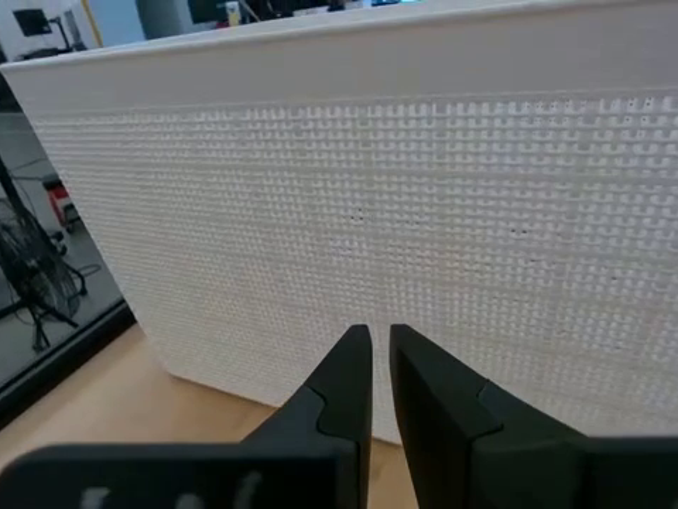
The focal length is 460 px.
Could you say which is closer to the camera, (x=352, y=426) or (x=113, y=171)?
(x=352, y=426)

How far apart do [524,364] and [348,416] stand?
0.150 m

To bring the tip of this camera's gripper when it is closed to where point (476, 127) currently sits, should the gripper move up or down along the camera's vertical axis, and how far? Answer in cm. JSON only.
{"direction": "up", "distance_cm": 6.0}

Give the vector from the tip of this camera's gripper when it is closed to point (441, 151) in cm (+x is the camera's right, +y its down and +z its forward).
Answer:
(2.6, -5.5, 4.6)

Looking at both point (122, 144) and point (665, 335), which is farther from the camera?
point (122, 144)

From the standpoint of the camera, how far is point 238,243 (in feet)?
0.729

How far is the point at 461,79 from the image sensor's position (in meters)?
0.140

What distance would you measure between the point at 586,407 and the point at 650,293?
6.4 centimetres

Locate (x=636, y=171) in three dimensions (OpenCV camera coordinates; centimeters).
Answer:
(8.7, -2.4, 13.5)

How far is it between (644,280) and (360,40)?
0.398ft

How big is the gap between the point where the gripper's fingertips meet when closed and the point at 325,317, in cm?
11.9

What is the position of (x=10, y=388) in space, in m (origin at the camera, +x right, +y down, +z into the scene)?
(-0.233, 0.095, 0.318)

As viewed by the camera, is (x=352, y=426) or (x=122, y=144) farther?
(x=122, y=144)

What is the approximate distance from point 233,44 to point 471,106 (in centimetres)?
8.6

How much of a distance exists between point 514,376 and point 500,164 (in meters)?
0.098

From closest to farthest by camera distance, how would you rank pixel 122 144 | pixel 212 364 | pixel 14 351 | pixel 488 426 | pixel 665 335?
pixel 488 426 < pixel 665 335 < pixel 122 144 < pixel 212 364 < pixel 14 351

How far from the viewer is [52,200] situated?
2.940 m

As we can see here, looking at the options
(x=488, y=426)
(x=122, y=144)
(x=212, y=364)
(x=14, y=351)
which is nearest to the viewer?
(x=488, y=426)

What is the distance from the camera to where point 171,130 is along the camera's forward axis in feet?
0.650

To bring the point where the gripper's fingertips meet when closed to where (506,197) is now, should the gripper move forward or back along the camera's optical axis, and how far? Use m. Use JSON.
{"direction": "forward", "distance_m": 0.045}

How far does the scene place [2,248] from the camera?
1.847 m

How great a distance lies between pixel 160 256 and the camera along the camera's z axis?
25.4cm

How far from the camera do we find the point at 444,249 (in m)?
0.176

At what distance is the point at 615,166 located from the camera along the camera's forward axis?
13.6cm

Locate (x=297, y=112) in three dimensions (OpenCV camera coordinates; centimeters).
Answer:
(-1.5, -5.2, 16.8)

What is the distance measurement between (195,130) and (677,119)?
16.7cm

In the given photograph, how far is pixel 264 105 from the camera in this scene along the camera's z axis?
0.564ft
